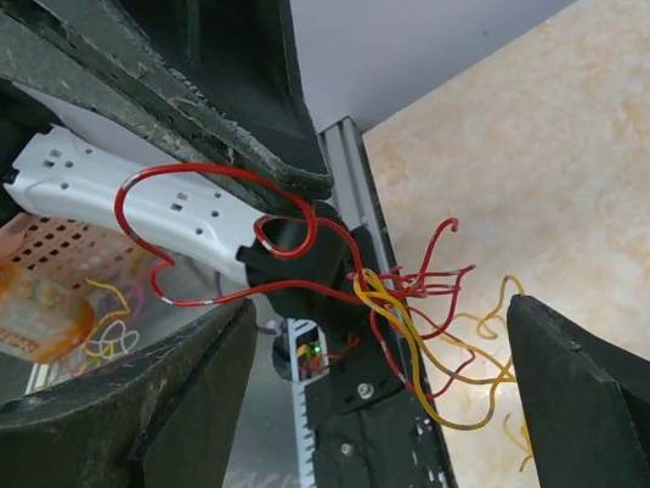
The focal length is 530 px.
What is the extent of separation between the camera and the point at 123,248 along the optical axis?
2.669 feet

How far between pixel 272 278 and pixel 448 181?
9.37 inches

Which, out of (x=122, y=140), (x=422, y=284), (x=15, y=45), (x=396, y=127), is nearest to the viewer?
(x=15, y=45)

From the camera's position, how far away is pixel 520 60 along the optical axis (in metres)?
0.581

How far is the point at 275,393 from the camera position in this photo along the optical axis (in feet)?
1.758

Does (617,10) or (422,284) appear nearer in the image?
(422,284)

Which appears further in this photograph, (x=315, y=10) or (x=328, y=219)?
(x=315, y=10)

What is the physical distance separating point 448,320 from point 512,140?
0.207 metres

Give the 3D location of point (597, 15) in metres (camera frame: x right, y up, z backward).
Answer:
(0.304, 0.257, -0.545)

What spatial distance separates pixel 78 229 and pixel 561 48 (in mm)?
669

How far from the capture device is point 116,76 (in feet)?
0.351

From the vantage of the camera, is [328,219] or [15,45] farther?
[328,219]

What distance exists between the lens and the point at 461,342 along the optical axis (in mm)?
443

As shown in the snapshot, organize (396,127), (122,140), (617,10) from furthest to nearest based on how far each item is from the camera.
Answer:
1. (122,140)
2. (396,127)
3. (617,10)

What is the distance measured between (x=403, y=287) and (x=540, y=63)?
0.979 ft

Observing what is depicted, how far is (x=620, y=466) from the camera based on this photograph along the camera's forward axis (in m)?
0.074

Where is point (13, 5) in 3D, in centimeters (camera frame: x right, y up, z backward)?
(-6.2, 4.8, -11.3)

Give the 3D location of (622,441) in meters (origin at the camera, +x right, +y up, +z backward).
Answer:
(0.044, -0.029, -0.073)

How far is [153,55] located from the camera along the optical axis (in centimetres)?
10.1

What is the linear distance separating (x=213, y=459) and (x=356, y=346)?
1.268 ft

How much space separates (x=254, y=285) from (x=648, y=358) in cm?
29.8

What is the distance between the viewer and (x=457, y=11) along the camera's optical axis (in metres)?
0.626

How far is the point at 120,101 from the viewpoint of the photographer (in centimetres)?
10.7
